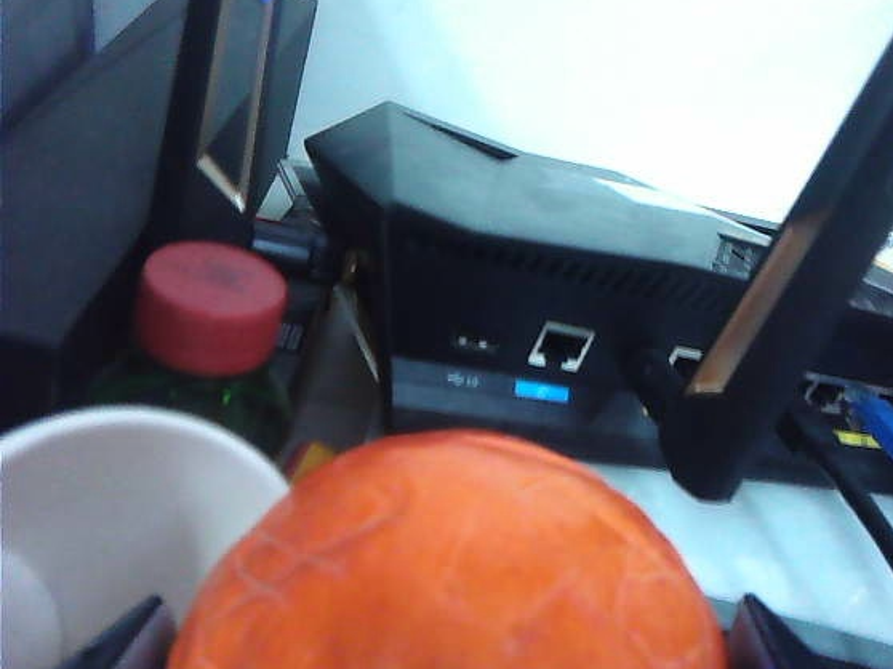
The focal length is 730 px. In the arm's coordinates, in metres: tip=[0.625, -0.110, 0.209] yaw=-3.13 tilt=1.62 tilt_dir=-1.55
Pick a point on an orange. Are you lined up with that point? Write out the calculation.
Orange: at (448, 580)
Spot straight below the gripper: (453, 604)
Error right in the picture: about -0.002 m
Error up in the picture: about -0.011 m, ignoring height (the point only appears above the landing spot because of the viewpoint)
Picture right, in the arm's axes = (cos(yaw), sin(yaw)) = (cos(-3.13), sin(-3.13)) = (-1.000, -0.012)
Picture up, in the arm's axes = (-sin(yaw), cos(yaw)) = (0.012, -1.000)
Move = error right * picture right + error up * picture up = -0.002 * (-1.000, -0.012) + (-0.011) * (0.012, -1.000) = (0.002, 0.011) m
Goal = tip + move = (0.625, -0.110) + (0.002, 0.011) = (0.627, -0.099) m
Length of the move = sqrt(0.002^2 + 0.011^2) = 0.011 m
Lined up (within 0.02 m)? 0.011 < 0.02, so yes
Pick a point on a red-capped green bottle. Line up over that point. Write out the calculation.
Red-capped green bottle: at (208, 316)
Spot straight below the gripper: (453, 604)
Error right in the picture: about -0.055 m
Error up in the picture: about 0.062 m
Picture right, in the arm's axes = (cos(yaw), sin(yaw)) = (cos(-3.13), sin(-3.13)) = (-1.000, -0.012)
Picture up, in the arm's axes = (-sin(yaw), cos(yaw)) = (0.012, -1.000)
Move = error right * picture right + error up * picture up = -0.055 * (-1.000, -0.012) + 0.062 * (0.012, -1.000) = (0.056, -0.061) m
Goal = tip + move = (0.625, -0.110) + (0.056, -0.061) = (0.681, -0.171) m
Length of the move = sqrt(0.056^2 + (-0.061)^2) = 0.083 m
Lined up already (within 0.02 m)? 0.083 >= 0.02, so no
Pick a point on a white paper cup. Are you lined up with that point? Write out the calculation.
White paper cup: at (96, 501)
Spot straight below the gripper: (453, 604)
Error right in the picture: about -0.059 m
Error up in the picture: about 0.026 m
Picture right, in the arm's axes = (cos(yaw), sin(yaw)) = (cos(-3.13), sin(-3.13)) = (-1.000, -0.012)
Picture up, in the arm's axes = (-sin(yaw), cos(yaw)) = (0.012, -1.000)
Move = error right * picture right + error up * picture up = -0.059 * (-1.000, -0.012) + 0.026 * (0.012, -1.000) = (0.059, -0.025) m
Goal = tip + move = (0.625, -0.110) + (0.059, -0.025) = (0.684, -0.135) m
Length of the move = sqrt(0.059^2 + (-0.025)^2) = 0.064 m
Lined up (within 0.02 m)? 0.064 >= 0.02, so no
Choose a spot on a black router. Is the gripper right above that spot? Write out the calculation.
Black router: at (544, 290)
Spot straight below the gripper: (453, 604)
Error right in the picture: about 0.013 m
Error up in the picture: about 0.099 m
Picture right, in the arm's axes = (cos(yaw), sin(yaw)) = (cos(-3.13), sin(-3.13)) = (-1.000, -0.012)
Picture up, in the arm's axes = (-sin(yaw), cos(yaw)) = (0.012, -1.000)
Move = error right * picture right + error up * picture up = 0.013 * (-1.000, -0.012) + 0.099 * (0.012, -1.000) = (-0.012, -0.099) m
Goal = tip + move = (0.625, -0.110) + (-0.012, -0.099) = (0.613, -0.209) m
Length of the move = sqrt((-0.012)^2 + (-0.099)^2) = 0.100 m
Lined up (within 0.02 m)? 0.100 >= 0.02, so no
